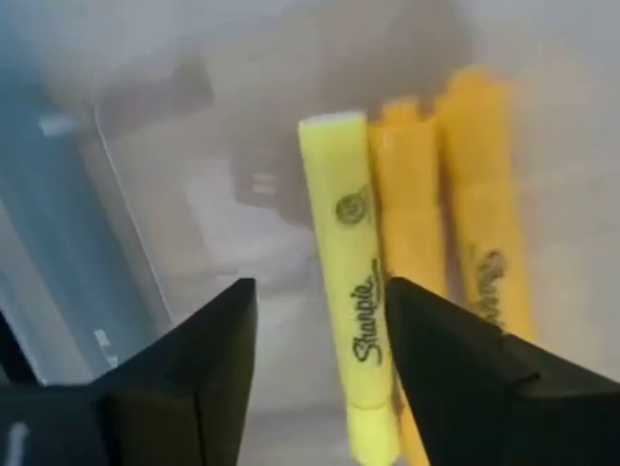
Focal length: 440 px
Operator: Euclidean distance, fingertips → the pale yellow marker @ <343, 282>?
Robot: 0.8 inches
